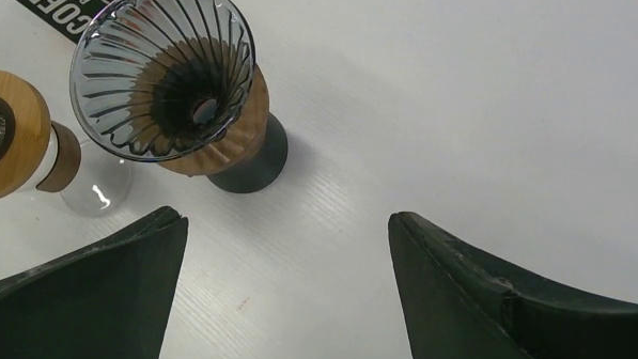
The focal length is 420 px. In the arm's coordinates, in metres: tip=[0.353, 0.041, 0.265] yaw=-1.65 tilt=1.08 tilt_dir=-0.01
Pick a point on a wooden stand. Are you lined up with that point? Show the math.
Wooden stand: at (24, 159)
Going straight down, the gripper lands at: (322, 240)
Offset right in the image ≈ -0.204 m
Offset up in the image ≈ 0.051 m
Image right, in the arm's axes = (cos(yaw), sin(yaw)) = (cos(-1.65), sin(-1.65)) = (-0.079, -0.997)
Image up, in the arm's axes = (-sin(yaw), cos(yaw)) = (0.997, -0.079)
Move = offset right × image right + offset up × image up = -0.204 × (-0.079, -0.997) + 0.051 × (0.997, -0.079) = (0.067, 0.199) m
New position = tip + move = (0.353, 0.041) + (0.067, 0.199) = (0.420, 0.240) m
Length of the move = √(0.067² + 0.199²) = 0.210 m
Lined up (within 0.02 m)? 0.210 ≥ 0.02, so no
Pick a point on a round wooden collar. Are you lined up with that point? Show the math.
Round wooden collar: at (245, 136)
Going straight down, the gripper lands at: (322, 240)
Offset right in the image ≈ -0.044 m
Offset up in the image ≈ 0.064 m
Image right, in the arm's axes = (cos(yaw), sin(yaw)) = (cos(-1.65), sin(-1.65)) = (-0.079, -0.997)
Image up, in the arm's axes = (-sin(yaw), cos(yaw)) = (0.997, -0.079)
Move = offset right × image right + offset up × image up = -0.044 × (-0.079, -0.997) + 0.064 × (0.997, -0.079) = (0.067, 0.039) m
New position = tip + move = (0.353, 0.041) + (0.067, 0.039) = (0.420, 0.080) m
Length of the move = √(0.067² + 0.039²) = 0.078 m
Lined up (within 0.02 m)? 0.078 ≥ 0.02, so no
